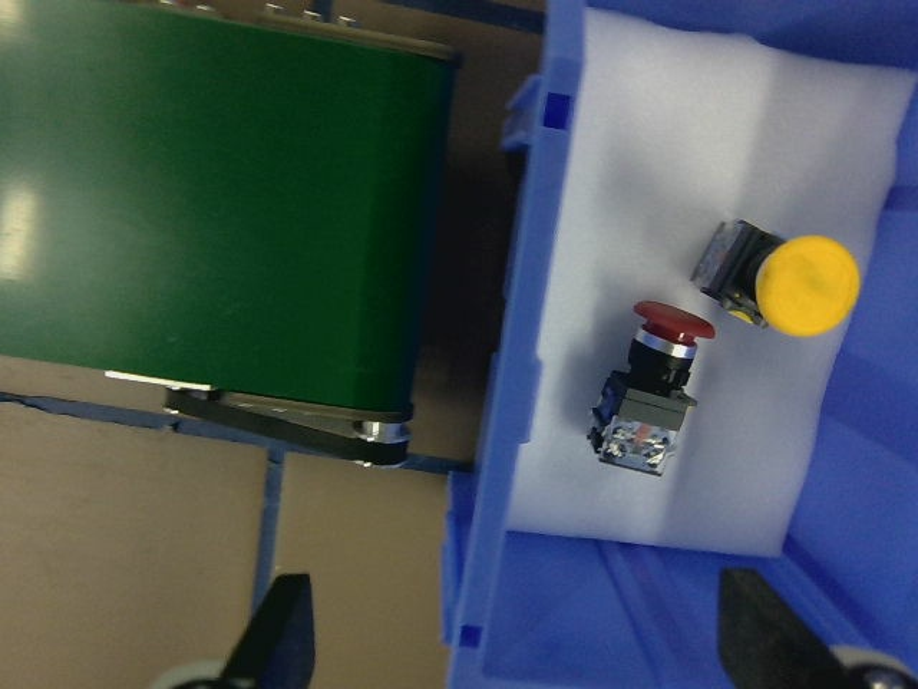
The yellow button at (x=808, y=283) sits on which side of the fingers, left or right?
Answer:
Right.
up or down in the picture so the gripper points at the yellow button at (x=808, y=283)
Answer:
Up.
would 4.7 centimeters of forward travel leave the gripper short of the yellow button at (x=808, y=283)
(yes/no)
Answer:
Yes.
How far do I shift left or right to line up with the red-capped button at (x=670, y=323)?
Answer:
Right 7.8 centimeters.
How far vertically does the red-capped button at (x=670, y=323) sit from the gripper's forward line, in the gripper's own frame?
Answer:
Up 5.2 centimeters.
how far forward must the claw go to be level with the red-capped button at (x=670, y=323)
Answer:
About 13.6 centimeters.
